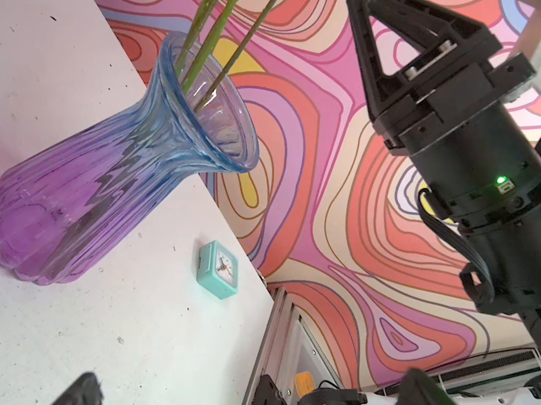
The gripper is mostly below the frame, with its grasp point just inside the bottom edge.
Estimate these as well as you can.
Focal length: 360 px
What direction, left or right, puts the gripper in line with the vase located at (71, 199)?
left
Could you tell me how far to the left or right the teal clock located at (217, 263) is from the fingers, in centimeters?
3.8 centimeters left
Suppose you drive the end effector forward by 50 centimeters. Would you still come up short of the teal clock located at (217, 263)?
no
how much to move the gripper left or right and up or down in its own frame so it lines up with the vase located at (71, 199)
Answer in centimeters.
12.6 centimeters left / 3.5 centimeters down
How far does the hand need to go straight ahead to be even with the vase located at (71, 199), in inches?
about 6.7 inches
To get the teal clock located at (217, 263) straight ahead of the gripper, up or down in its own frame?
down
